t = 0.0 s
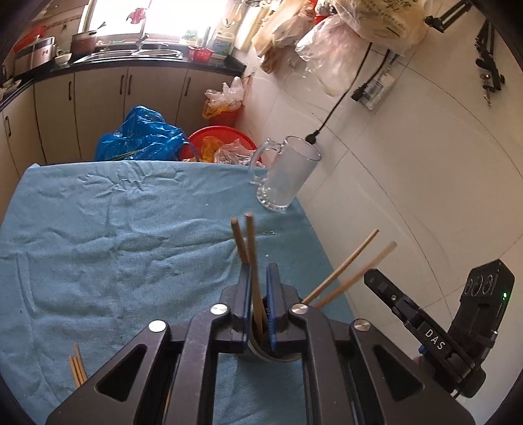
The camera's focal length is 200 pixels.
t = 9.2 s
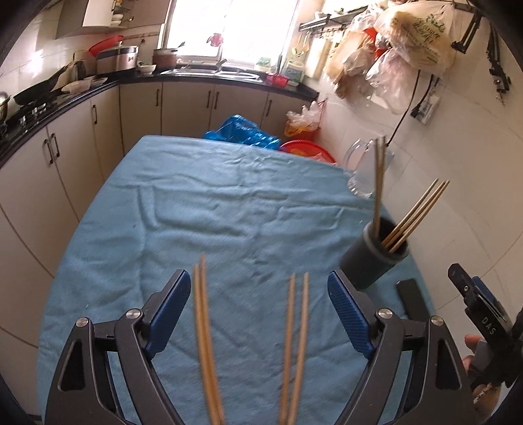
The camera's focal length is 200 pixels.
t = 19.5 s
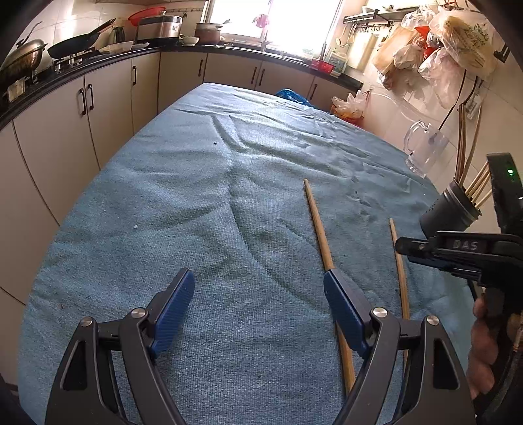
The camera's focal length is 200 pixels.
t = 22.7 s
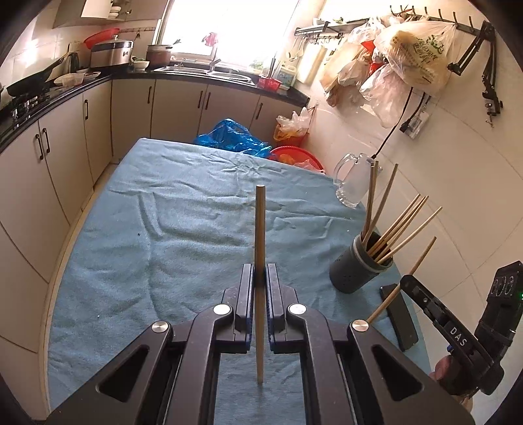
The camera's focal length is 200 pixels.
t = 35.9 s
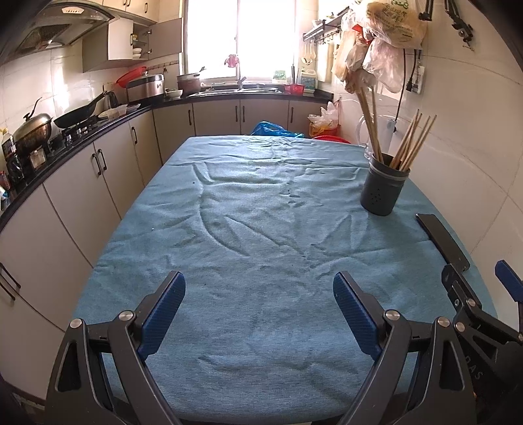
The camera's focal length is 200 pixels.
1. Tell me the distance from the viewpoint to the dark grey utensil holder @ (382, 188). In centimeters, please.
30.4
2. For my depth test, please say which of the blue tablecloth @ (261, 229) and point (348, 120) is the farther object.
point (348, 120)
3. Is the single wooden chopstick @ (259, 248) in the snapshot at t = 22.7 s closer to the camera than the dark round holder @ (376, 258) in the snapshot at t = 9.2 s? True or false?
True
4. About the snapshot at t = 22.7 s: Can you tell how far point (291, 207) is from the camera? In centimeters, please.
45.2
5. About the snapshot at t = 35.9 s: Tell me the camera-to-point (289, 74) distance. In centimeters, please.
158.8
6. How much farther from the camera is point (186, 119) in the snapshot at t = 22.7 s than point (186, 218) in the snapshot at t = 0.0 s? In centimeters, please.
88.6
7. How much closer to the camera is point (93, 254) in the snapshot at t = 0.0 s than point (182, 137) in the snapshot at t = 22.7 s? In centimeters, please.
109.3
